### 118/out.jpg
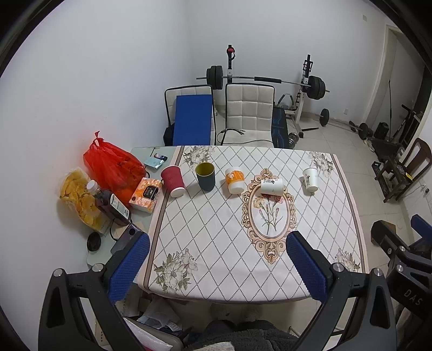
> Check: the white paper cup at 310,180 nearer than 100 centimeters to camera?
yes
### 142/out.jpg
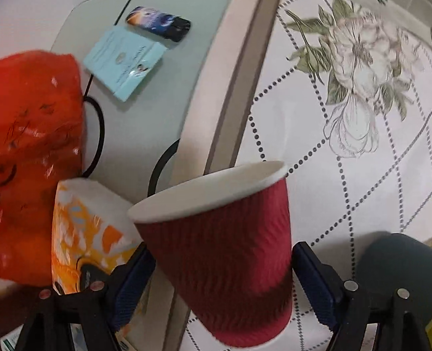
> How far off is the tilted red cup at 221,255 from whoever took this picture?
roughly 7.4 centimeters
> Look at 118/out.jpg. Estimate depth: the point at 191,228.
roughly 59.4 centimeters
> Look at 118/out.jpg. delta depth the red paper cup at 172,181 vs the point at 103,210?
roughly 14.6 centimeters
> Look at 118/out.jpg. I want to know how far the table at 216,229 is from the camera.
roughly 58.6 centimeters
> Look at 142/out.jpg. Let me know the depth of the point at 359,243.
roughly 12.9 centimeters
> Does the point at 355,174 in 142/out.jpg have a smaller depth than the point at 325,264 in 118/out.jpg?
no
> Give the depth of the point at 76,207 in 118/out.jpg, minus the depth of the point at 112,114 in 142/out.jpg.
24.5 centimeters
